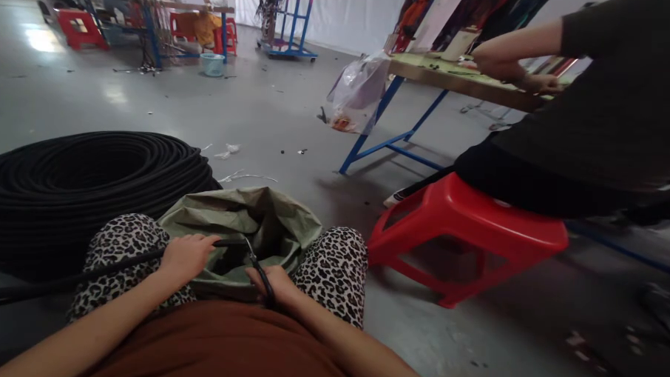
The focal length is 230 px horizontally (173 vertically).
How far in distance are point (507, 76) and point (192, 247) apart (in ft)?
2.904

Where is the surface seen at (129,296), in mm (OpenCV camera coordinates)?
(-267, 191, 273)

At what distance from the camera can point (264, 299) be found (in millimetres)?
418

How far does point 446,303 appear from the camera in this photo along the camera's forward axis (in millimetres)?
1054

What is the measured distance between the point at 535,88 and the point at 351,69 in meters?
0.525

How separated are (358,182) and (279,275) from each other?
42.81 inches

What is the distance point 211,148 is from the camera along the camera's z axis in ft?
4.212

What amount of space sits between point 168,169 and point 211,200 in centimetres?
22.0

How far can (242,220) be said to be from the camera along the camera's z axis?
79.3cm

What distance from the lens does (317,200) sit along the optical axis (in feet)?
4.043

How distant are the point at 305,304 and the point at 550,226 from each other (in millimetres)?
714

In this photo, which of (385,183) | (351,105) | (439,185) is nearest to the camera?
(439,185)

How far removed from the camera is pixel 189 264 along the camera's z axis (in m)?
0.349

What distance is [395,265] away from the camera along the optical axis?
1003 millimetres

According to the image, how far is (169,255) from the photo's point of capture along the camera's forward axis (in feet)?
1.166

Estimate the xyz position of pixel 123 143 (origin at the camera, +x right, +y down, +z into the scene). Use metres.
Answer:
(-0.807, -0.228, 0.728)

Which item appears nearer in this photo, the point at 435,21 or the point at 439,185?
the point at 439,185

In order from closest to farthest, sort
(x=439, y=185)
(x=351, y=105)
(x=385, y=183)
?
(x=439, y=185)
(x=351, y=105)
(x=385, y=183)

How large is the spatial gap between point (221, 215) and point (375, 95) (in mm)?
892

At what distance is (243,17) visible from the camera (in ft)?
17.603

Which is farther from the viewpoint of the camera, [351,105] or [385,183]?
[385,183]

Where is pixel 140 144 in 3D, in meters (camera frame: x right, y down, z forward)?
(-0.749, -0.225, 0.750)
